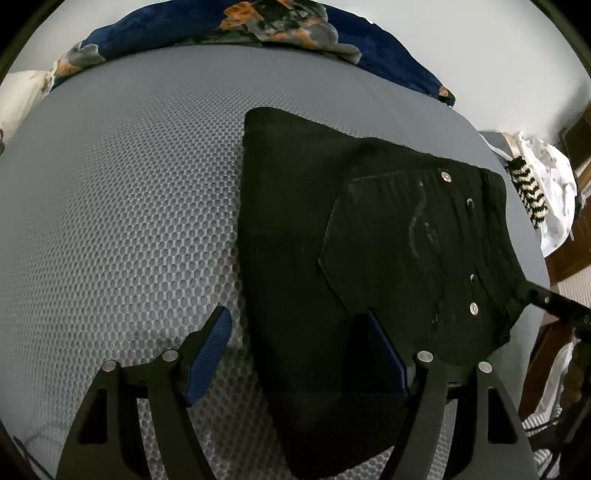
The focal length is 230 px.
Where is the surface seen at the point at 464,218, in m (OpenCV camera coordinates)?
(0.145, -0.028, 0.157)

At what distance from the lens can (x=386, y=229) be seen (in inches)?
5.47

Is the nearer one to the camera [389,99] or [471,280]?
[471,280]

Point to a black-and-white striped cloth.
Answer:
(528, 191)

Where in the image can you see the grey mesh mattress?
(111, 206)

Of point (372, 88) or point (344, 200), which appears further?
point (372, 88)

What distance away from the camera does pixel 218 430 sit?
0.095 meters

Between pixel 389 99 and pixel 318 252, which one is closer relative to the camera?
pixel 318 252

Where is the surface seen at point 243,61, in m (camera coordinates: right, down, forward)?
(-0.080, -0.294, 0.258)

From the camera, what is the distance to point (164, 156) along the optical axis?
0.157 meters

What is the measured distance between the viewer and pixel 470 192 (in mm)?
167

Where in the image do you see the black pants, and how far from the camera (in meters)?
(332, 236), 0.130 meters

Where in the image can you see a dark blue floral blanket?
[258, 25]

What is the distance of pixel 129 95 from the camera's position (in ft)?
0.587

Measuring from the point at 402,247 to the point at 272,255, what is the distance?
0.273ft

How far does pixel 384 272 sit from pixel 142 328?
0.150m

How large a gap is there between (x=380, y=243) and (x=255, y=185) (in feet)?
0.281

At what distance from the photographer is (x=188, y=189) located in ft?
0.492

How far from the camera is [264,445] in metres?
0.098

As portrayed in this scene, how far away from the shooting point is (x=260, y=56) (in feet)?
0.915
